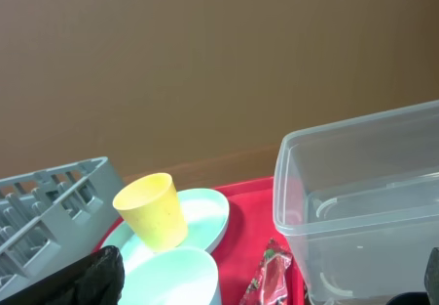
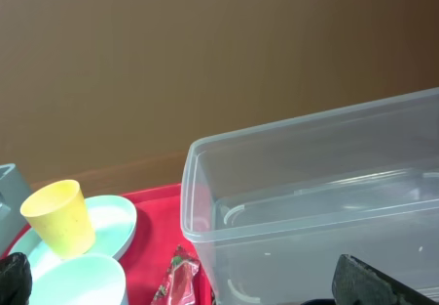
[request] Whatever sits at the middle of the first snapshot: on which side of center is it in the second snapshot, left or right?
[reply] left
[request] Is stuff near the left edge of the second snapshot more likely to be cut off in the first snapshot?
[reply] no
